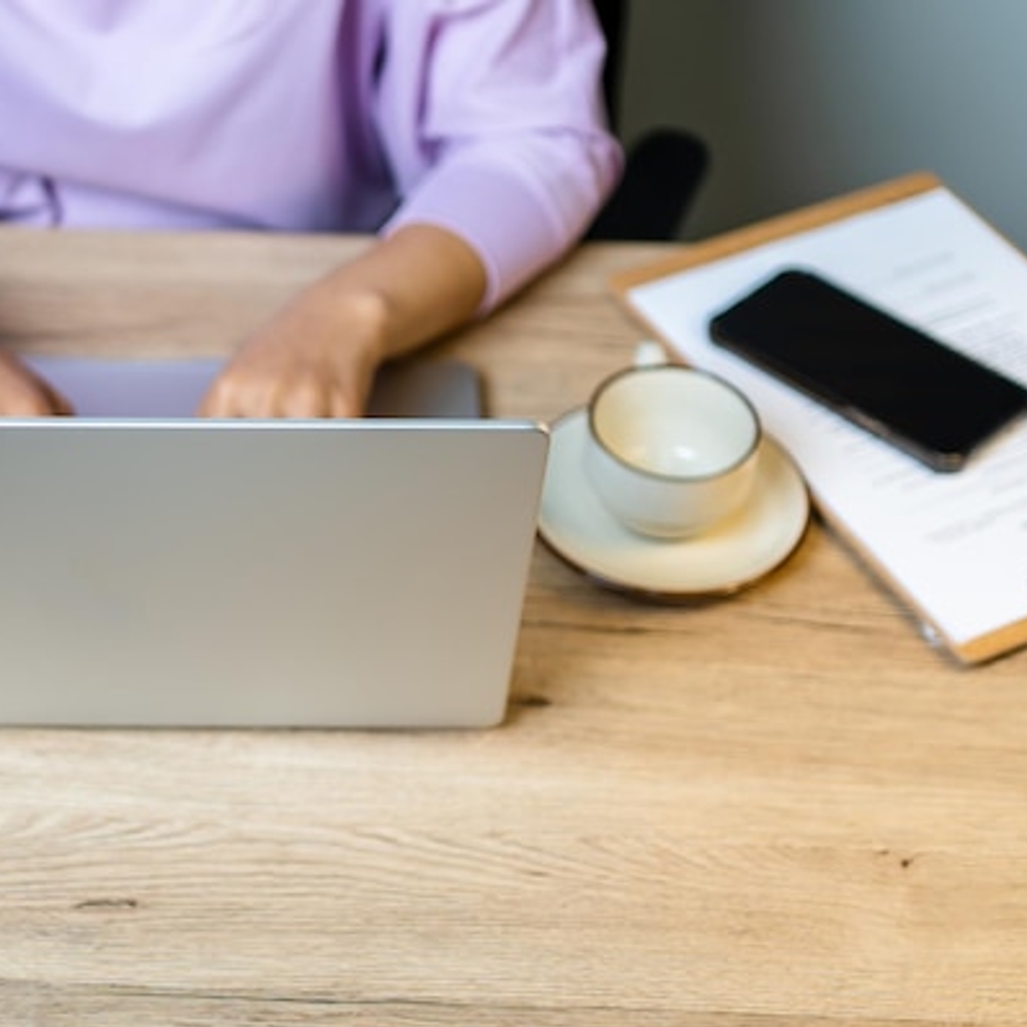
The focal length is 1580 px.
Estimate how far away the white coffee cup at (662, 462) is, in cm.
84.1
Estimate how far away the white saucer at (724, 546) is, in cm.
81.7
